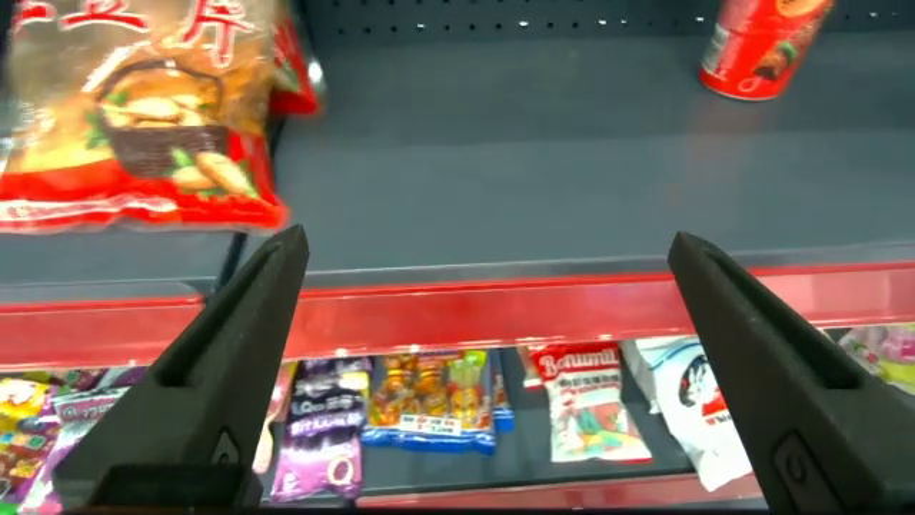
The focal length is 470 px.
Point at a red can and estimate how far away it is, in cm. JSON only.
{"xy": [767, 29], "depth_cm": 33.4}
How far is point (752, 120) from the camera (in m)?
0.35
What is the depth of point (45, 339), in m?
0.25
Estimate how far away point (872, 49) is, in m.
0.45
